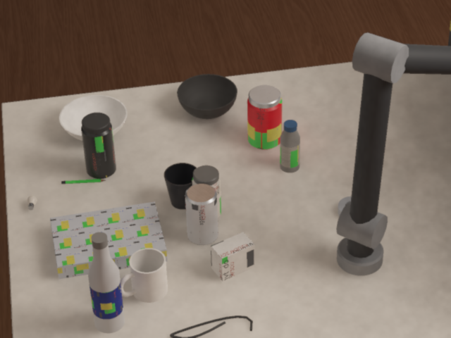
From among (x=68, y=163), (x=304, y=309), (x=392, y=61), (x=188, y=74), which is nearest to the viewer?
(x=392, y=61)

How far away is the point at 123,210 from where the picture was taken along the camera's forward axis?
2599 mm

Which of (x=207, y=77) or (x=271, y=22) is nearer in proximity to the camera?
(x=207, y=77)

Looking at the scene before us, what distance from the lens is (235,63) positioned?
14.012 ft

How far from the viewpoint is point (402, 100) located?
9.626 ft

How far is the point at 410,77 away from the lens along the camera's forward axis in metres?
3.004

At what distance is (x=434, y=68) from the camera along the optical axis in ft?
7.491

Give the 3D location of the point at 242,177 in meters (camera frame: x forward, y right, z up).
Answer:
(2.728, 0.037, -0.020)

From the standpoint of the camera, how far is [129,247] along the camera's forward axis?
2.511 m

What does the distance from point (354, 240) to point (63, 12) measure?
2.390 metres

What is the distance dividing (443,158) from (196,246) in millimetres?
623

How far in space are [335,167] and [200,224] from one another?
397 mm

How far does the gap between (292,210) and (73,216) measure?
1.549 ft

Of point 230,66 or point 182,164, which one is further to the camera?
point 230,66

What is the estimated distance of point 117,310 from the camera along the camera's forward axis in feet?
7.709

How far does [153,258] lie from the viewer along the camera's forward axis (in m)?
2.454

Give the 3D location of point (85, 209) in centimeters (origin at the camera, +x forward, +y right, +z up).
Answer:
(265.8, -30.7, -8.9)
